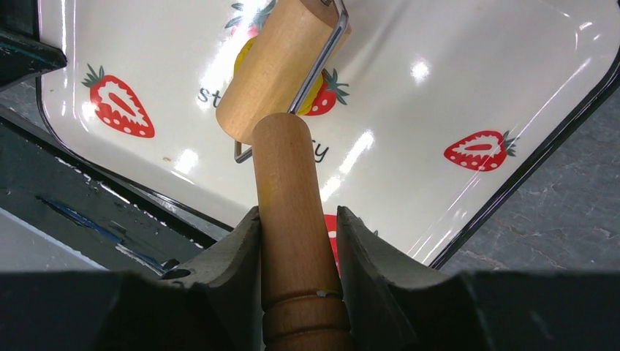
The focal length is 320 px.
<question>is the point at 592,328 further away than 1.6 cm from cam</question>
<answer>yes</answer>
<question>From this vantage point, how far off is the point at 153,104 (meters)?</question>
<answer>about 0.249 m</answer>
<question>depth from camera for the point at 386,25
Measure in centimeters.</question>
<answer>about 19.1 cm</answer>
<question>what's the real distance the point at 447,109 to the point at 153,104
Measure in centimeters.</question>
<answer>about 22.0 cm</answer>
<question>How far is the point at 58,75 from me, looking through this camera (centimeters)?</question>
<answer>about 25.3 cm</answer>
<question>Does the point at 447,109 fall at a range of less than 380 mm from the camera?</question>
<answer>yes</answer>
